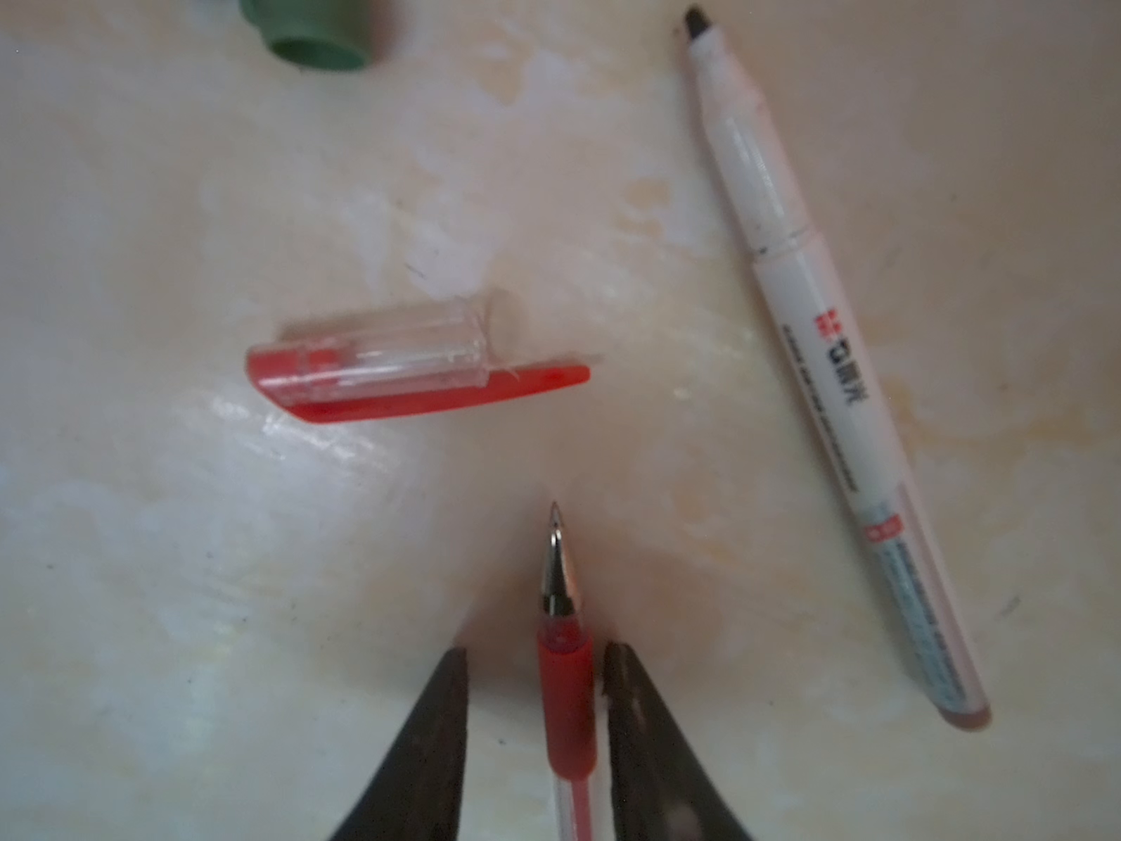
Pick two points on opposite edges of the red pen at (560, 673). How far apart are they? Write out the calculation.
Physical span ≈ 1.0 cm
Endpoints: (539, 675), (593, 672)
Span in pixels = sqrt((593 - 539)^2 + (675 - 672)^2) = 54 px
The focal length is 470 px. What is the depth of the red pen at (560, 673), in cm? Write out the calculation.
Depth = focal length * physical span / span in pixels = 470 * 1.0 / 54 = 8.7 cm
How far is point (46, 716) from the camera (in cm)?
9.7
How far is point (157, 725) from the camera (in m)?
0.098
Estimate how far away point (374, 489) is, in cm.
8.5
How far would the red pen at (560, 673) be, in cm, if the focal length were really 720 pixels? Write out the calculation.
Depth = focal length * physical span / span in pixels = 720 * 1.0 / 54 = 13.3 cm
